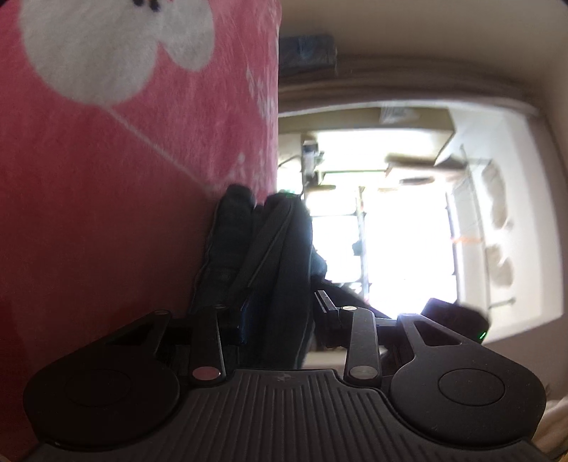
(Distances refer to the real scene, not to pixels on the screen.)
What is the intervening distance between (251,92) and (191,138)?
163 mm

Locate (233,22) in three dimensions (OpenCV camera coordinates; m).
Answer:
(-0.052, -0.206, 0.201)

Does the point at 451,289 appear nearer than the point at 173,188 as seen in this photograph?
No

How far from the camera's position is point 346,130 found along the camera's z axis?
64.28 inches

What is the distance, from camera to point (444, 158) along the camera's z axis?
191.1 centimetres

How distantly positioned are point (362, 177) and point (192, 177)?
7.342 ft

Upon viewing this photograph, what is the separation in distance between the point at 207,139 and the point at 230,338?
0.411 ft

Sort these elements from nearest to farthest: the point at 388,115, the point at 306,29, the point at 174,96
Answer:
the point at 174,96, the point at 306,29, the point at 388,115

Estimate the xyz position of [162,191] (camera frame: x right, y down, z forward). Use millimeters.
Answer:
(-58, -17, 114)

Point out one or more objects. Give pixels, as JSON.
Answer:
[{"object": "bright window", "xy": [390, 231]}]

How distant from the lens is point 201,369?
0.059 meters

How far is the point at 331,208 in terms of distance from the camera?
275.0 cm

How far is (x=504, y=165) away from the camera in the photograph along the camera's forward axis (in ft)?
5.593

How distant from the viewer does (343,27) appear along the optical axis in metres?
1.170

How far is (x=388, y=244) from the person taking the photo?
2.587m

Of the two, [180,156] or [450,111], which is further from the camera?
[450,111]

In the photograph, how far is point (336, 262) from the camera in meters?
2.703

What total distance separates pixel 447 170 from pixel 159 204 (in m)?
2.403
